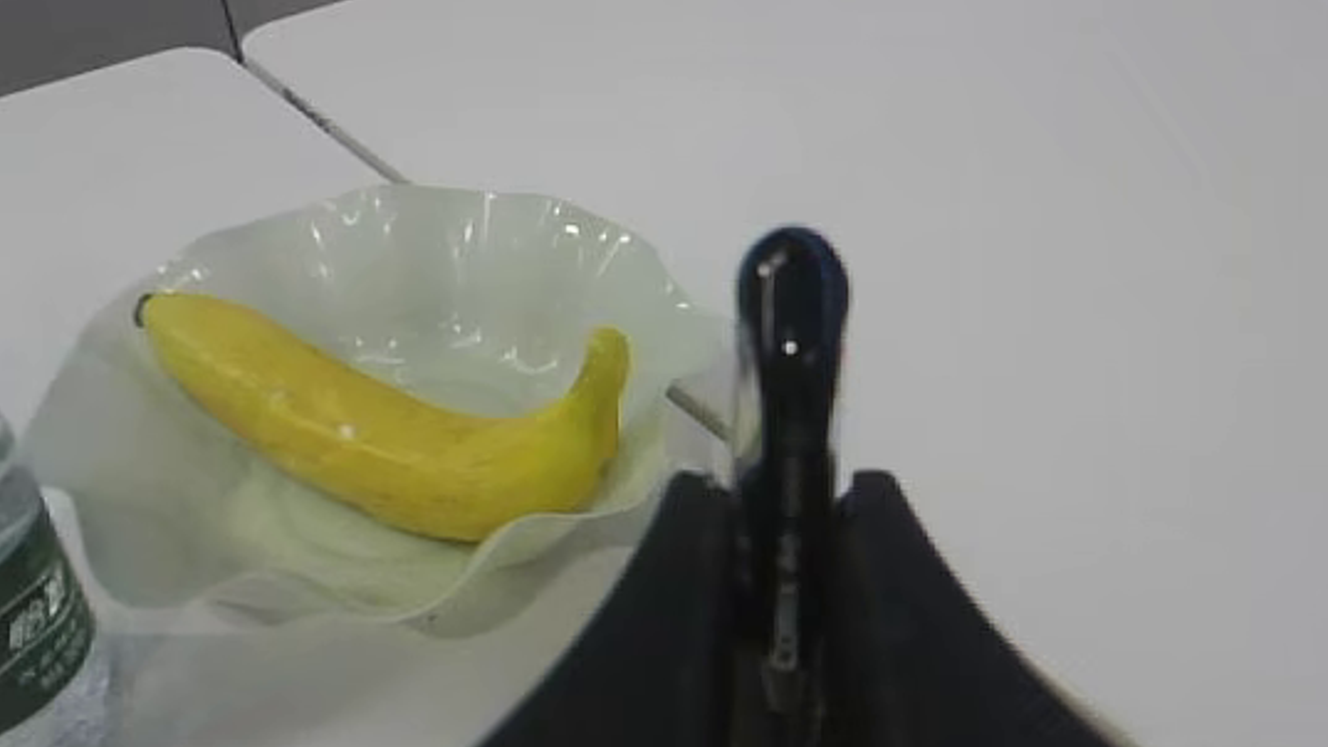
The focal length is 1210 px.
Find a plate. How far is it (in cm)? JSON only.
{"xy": [466, 298], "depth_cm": 50.4}
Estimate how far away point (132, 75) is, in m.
0.710
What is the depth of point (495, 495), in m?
0.392
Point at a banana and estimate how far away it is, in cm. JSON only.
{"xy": [443, 473], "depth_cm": 40.2}
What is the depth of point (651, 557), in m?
0.097
